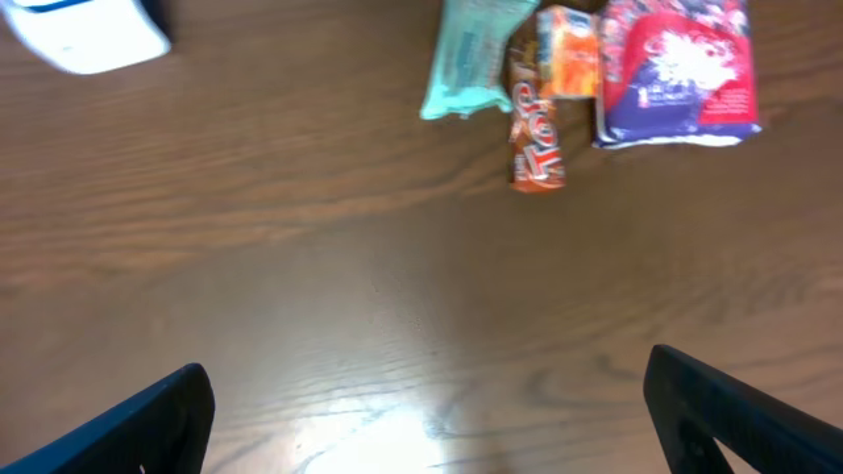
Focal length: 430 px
Could you estimate how far the small packet near x=677, y=98 is from the fingertips of the gripper?
1) 379 mm 2) 577 mm
1)

How would the gripper need to translate, in its own coordinates, for its tips to touch the white scanner?
1) right by 264 mm, up by 75 mm, forward by 303 mm 2) right by 264 mm, down by 75 mm, forward by 303 mm 3) left by 264 mm, down by 75 mm, forward by 303 mm 4) left by 264 mm, up by 75 mm, forward by 303 mm
4)

With a tolerance of 43 mm, is the gripper pointed at the teal packet near x=481, y=21?
1) Yes 2) No
2)

how much further does the gripper need to advance to be level with the teal packet near x=481, y=21
1) 741 mm 2) 350 mm
2)

